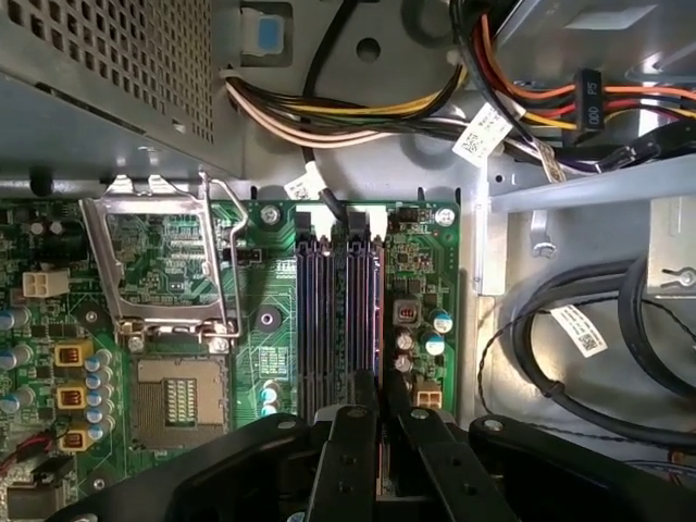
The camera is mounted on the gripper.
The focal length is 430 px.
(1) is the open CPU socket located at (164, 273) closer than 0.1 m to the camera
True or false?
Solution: false
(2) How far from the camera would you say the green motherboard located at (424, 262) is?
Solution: 0.179 m
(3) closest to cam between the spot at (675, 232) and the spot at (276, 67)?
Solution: the spot at (675, 232)
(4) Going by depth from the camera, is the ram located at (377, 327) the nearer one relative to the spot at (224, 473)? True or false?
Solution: false
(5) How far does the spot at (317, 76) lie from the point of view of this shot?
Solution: 0.180 m
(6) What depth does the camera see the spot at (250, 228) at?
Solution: 0.177 m
